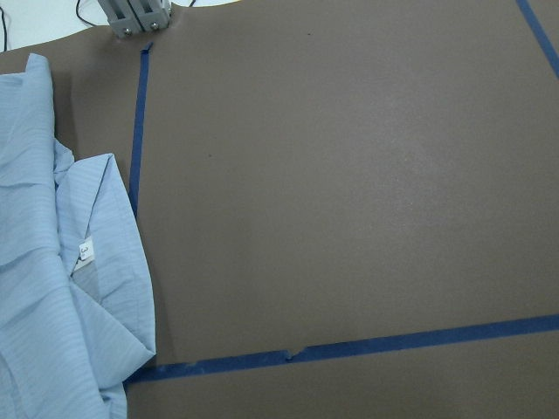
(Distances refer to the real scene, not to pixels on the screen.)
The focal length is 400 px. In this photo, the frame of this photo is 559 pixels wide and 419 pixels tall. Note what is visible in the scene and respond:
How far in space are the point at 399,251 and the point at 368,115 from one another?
13.5 cm

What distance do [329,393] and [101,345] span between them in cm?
17.0

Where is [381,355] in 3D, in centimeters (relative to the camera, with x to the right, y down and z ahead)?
(6.9, 10.1, 27.7)

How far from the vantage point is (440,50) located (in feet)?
1.290

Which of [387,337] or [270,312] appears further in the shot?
[270,312]

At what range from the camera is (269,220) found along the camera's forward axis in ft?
1.113

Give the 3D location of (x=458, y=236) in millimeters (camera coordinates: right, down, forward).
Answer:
(135, 22, 307)

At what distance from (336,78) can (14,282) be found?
34.2 centimetres

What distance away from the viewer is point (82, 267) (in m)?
0.346

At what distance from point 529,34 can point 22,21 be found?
2.589ft

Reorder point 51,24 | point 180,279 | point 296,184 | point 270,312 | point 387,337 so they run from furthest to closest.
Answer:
point 51,24, point 296,184, point 180,279, point 270,312, point 387,337

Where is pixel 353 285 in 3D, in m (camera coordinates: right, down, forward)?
(0.054, 0.058, 0.303)

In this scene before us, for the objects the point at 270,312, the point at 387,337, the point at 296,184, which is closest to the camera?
the point at 387,337

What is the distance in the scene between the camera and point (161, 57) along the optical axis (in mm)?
452

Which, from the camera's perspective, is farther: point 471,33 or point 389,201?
point 471,33

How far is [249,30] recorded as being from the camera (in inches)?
17.73

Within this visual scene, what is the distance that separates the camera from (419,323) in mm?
283

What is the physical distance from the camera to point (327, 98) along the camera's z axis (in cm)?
38.9

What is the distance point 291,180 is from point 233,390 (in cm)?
17.3

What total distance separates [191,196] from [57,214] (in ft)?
0.429

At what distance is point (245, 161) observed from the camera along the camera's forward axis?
37.1 centimetres

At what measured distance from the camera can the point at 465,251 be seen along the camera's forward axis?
301 millimetres

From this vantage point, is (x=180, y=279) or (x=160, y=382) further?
(x=180, y=279)
